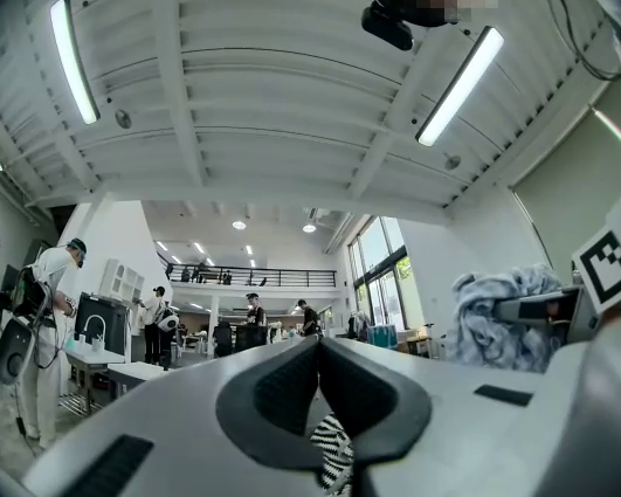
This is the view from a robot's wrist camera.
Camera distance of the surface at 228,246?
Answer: 7.14 m
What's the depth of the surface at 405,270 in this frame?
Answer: 4.43 m
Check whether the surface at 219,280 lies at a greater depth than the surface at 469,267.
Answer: yes
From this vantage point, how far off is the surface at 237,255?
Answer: 7.21 m
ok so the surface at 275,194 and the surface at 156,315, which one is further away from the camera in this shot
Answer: the surface at 156,315
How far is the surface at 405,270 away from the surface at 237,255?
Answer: 6.30 m
